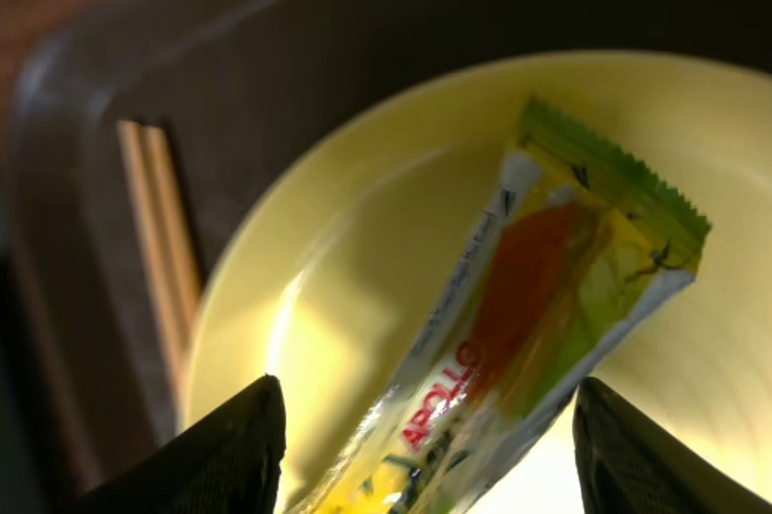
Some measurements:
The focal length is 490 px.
Operator: How should I move, left or right, to get my gripper in line with the yellow plate near [760, 367]?
Robot: right
Operator: Along the direction of approach, how far does the yellow plate near [760, 367] lie ahead of the tips? Measure in cm. Just the number.
Robot: 1.6
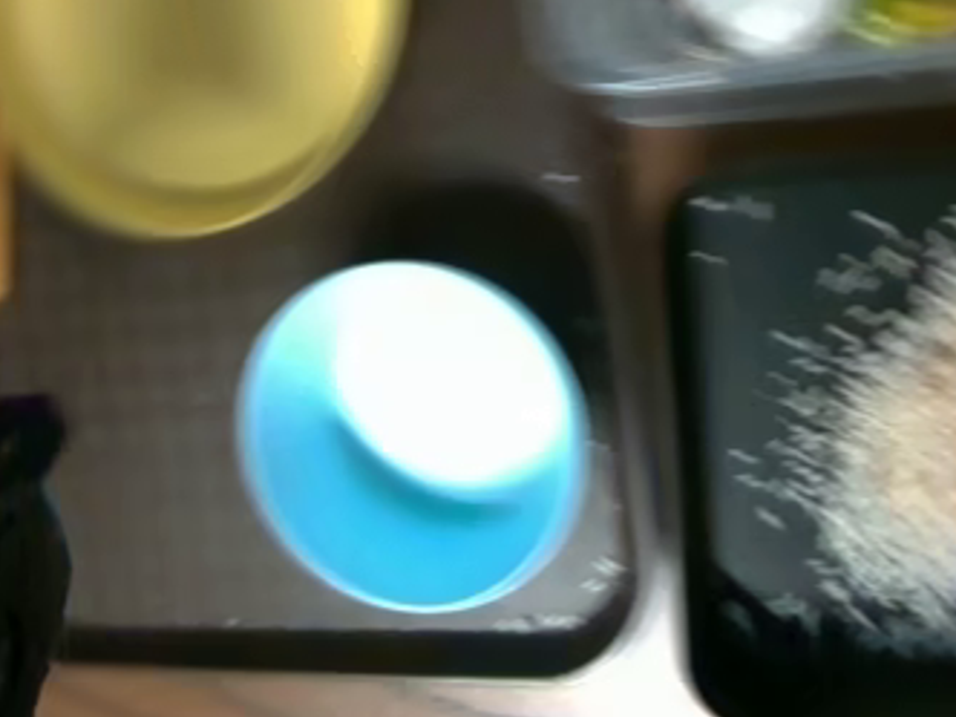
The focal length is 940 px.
Operator: How should I move, left or right, to get my gripper in line with the blue bowl near [421, 537]?
Robot: left
Operator: Along the direction of approach, how far does the blue bowl near [421, 537] lie ahead of the tips? Measure in cm. Just the number.
Robot: 19.6
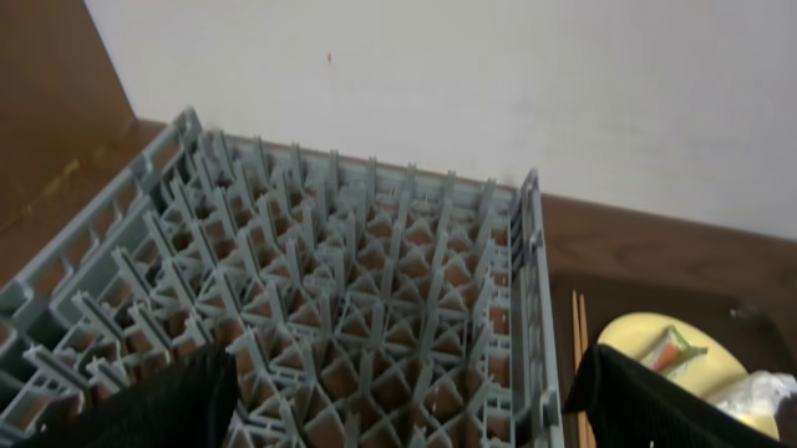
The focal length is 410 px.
Operator: How should I move, left or right, to get my gripper in line with the grey dish rack near [355, 268]?
Robot: left
Operator: Along the direction of approach, how far does the grey dish rack near [355, 268] lie ahead of the tips? Measure in cm. Just the number.
Robot: 36.2
